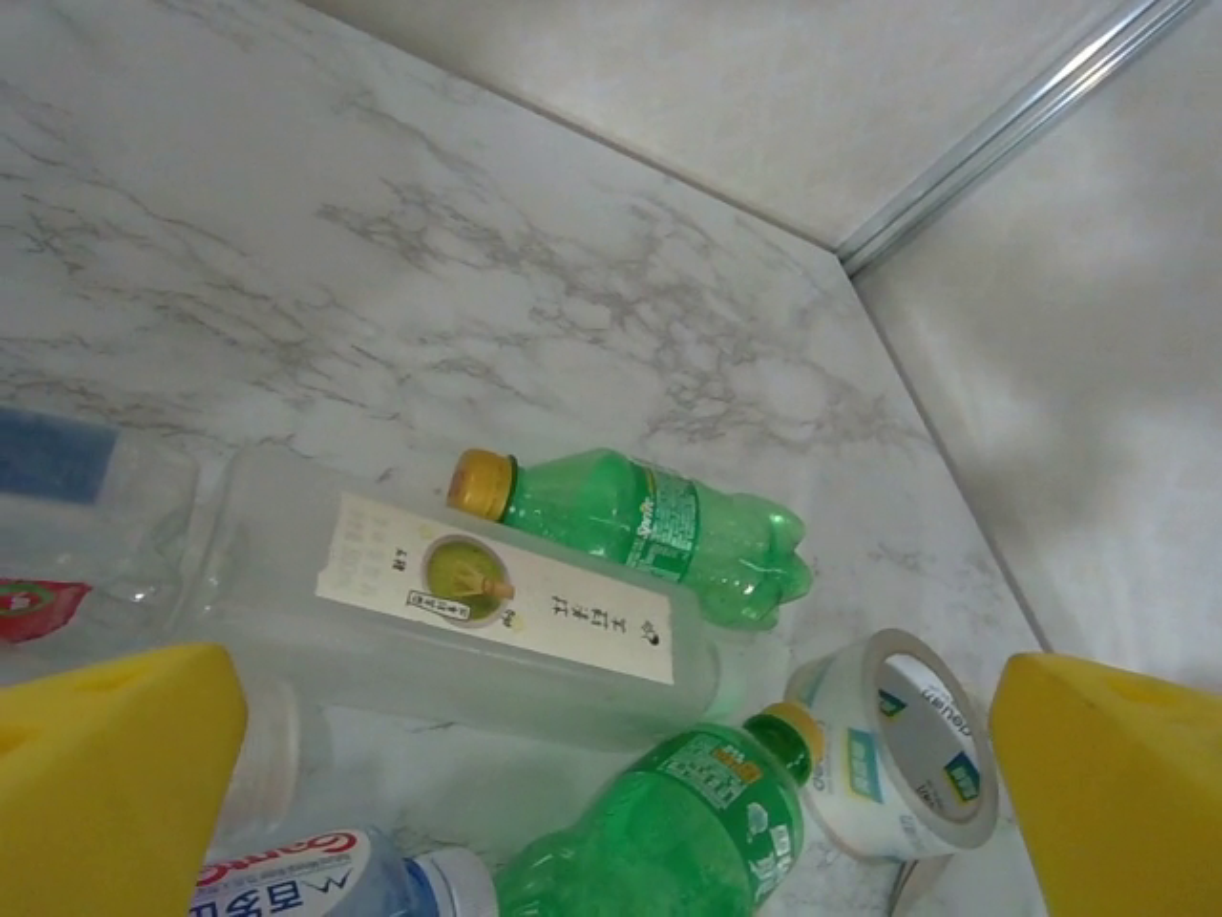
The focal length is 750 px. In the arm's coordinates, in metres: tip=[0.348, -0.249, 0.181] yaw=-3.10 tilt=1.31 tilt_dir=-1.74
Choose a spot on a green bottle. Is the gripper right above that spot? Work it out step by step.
Green bottle: pixel (650, 526)
Spot straight below the gripper: (293, 857)
Offset right in the image ~ 0.100 m
Offset up in the image ~ 0.131 m
Image right, in the arm's axes = (cos(yaw), sin(yaw)) = (cos(-3.10), sin(-3.10)) = (-0.999, -0.042)
Image up, in the arm's axes = (-sin(yaw), cos(yaw)) = (0.042, -0.999)
Move = offset right * image right + offset up * image up = 0.100 * (-0.999, -0.042) + 0.131 * (0.042, -0.999) = (-0.094, -0.135) m
Goal = tip + move = (0.348, -0.249) + (-0.094, -0.135) = (0.254, -0.384) m
Length of the move = sqrt((-0.094)**2 + (-0.135)**2) = 0.165 m
Lined up (within 0.02 m)? 0.165 >= 0.02, so no
